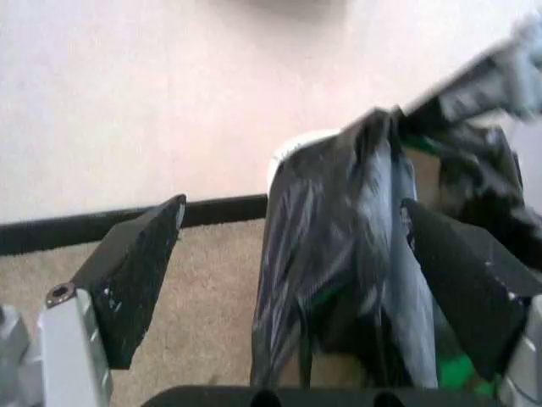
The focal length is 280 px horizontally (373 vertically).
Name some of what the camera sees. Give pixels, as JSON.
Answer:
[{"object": "bag", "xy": [338, 271]}]

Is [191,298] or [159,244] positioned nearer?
[159,244]

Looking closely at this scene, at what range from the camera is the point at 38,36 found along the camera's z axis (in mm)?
433

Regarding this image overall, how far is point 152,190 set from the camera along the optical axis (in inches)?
23.41

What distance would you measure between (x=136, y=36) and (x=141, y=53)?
22 mm

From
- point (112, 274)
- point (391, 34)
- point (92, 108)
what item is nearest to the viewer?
point (112, 274)

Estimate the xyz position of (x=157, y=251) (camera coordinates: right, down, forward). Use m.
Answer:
(-0.041, 0.013, 0.101)

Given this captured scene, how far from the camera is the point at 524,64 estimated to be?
139 millimetres

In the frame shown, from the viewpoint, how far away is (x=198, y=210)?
2.122ft

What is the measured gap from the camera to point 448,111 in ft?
0.54

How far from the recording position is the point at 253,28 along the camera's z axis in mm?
530

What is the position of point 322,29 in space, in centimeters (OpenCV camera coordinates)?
(11.1, -27.7, 57.3)

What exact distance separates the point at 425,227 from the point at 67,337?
11.9cm

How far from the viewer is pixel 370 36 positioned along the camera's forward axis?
0.61m

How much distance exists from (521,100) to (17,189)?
70.7 centimetres

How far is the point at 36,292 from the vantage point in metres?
0.49

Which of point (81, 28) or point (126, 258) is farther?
point (81, 28)
